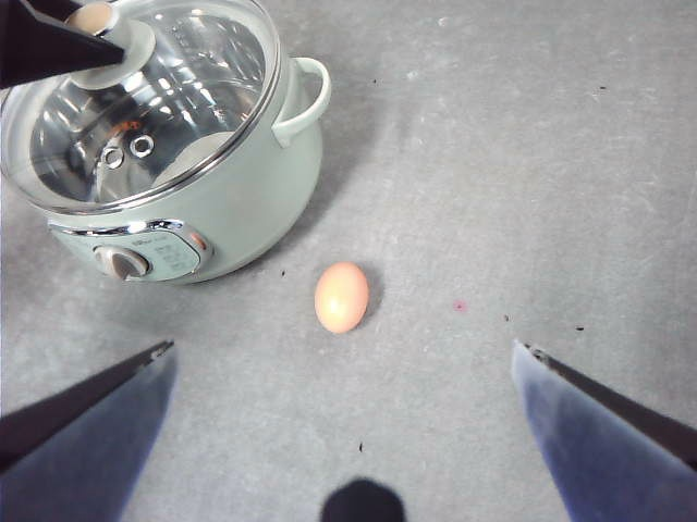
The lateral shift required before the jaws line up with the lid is 23.4 cm left.
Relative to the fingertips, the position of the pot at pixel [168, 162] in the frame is higher.
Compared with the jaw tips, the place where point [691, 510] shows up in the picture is lower.
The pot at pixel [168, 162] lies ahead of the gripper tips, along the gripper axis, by 38.8 cm.
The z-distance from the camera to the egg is 38.2 cm.
